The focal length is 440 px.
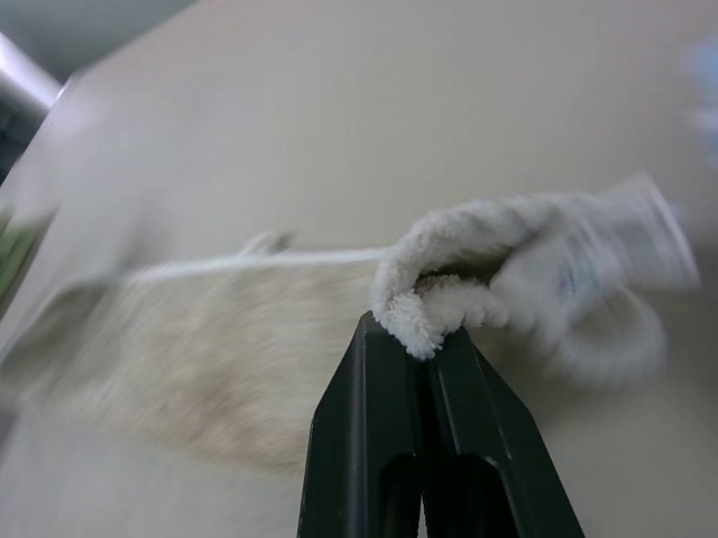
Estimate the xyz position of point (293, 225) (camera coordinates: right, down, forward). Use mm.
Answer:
(-36, -26, 265)

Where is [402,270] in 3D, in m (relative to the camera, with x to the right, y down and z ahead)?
(0.009, 0.000, 0.080)

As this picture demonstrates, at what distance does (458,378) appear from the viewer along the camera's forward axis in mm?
66

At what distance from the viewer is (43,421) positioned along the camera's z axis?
307mm

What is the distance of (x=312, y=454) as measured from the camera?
61 mm

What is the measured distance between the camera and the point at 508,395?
0.07m

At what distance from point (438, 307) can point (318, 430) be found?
29 millimetres

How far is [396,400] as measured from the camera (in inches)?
2.46

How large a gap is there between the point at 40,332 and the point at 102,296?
62mm

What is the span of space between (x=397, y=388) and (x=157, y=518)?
0.22m

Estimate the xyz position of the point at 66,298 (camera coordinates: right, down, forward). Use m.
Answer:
(-0.231, 0.023, 0.353)

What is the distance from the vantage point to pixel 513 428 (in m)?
0.06

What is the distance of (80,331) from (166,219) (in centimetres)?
10.4

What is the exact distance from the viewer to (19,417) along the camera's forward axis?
0.33m

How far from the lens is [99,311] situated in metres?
0.32

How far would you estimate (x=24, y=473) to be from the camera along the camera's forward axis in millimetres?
294

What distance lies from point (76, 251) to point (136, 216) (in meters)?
0.09
